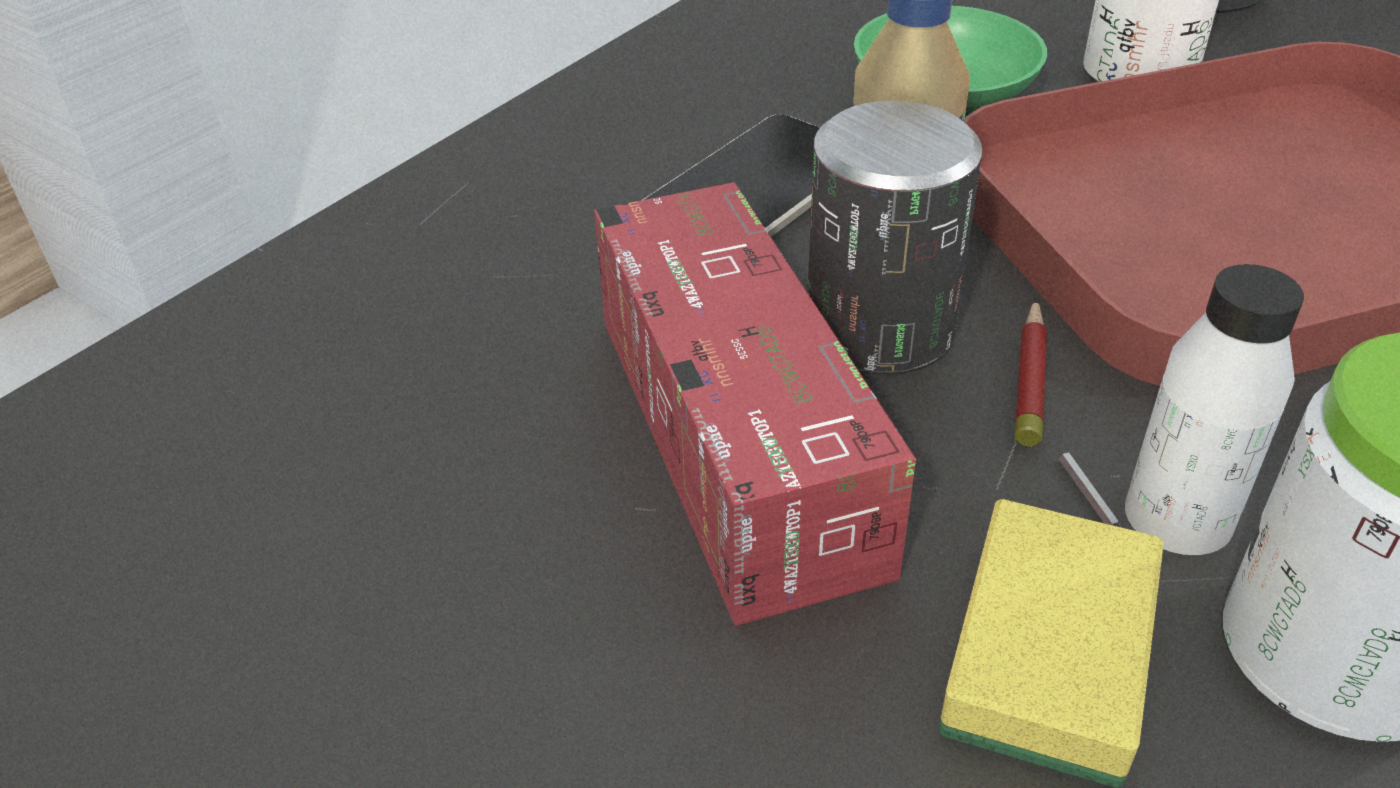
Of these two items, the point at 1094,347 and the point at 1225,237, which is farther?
the point at 1225,237

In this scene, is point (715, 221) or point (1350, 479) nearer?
point (1350, 479)

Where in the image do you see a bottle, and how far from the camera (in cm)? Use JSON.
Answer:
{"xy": [1216, 412], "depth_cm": 44.6}

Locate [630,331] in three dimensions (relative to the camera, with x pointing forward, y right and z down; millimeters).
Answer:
(549, -32, -28)

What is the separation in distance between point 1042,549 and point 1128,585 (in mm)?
33

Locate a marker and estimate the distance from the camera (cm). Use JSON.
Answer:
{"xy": [1031, 379], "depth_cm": 56.0}

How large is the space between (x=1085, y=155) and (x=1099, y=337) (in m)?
0.18

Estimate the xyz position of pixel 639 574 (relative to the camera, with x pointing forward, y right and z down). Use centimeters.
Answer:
(49.5, -2.5, 7.4)

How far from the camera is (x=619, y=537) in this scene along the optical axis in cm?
51.0

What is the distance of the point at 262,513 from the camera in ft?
1.72

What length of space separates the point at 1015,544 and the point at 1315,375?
21.3cm

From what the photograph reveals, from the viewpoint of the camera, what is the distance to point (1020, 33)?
78.8 centimetres

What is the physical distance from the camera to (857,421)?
1.499ft

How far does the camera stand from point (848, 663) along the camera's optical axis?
0.46 meters

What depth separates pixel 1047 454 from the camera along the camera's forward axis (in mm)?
541

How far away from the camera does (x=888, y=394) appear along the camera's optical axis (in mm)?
573

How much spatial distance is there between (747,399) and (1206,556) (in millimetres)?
201

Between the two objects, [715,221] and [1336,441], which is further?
[715,221]

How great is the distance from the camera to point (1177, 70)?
744 millimetres
